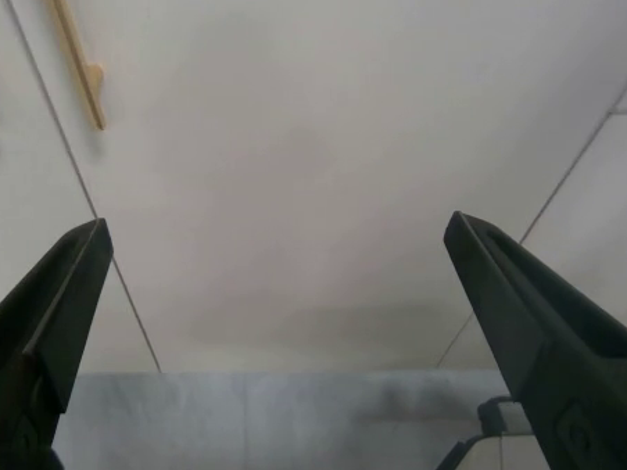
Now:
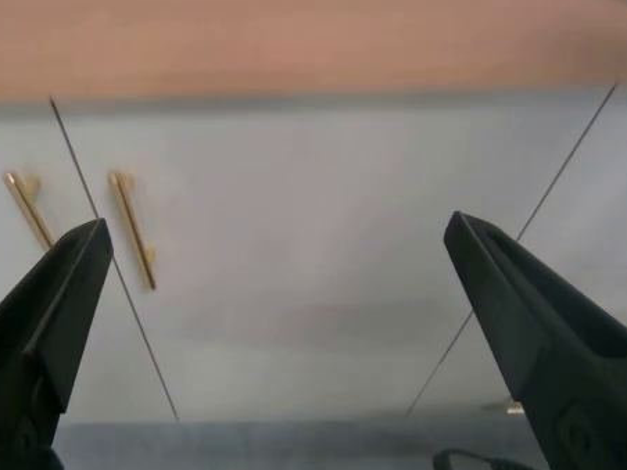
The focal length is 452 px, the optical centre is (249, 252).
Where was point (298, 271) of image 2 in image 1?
[317, 98]
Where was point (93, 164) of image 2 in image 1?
out of view
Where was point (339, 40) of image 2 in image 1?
out of view
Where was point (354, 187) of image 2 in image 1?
out of view
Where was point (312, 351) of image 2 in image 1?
[329, 255]
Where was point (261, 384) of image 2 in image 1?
[262, 311]
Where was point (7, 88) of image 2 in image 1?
out of view
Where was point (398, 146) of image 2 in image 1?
out of view
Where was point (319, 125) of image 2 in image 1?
out of view
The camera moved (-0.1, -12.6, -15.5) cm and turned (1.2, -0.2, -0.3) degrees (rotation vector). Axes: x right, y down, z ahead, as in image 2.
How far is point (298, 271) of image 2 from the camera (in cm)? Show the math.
In image 1: (317, 98)
Lens distortion: small
With the camera's turn undone = (317, 98) rotated by (-1.2, 0.2, 0.3) degrees = (319, 109)
Disparity in y = 109 - 271 = -162 px
Pixels from centre = 109 - 252 = -143 px
Depth = (focal length * move down - pixels from centre * move ahead) / disparity = (452 * (-12.6) - (-143) * (-15.5)) / (-162) = (-5695.2 - 2216.5) / (-162) = -7911.7 / (-162) = 48.8 cm
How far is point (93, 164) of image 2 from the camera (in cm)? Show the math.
In image 1: out of view, so can't triangulate
Estimated depth ~ 36.5 cm
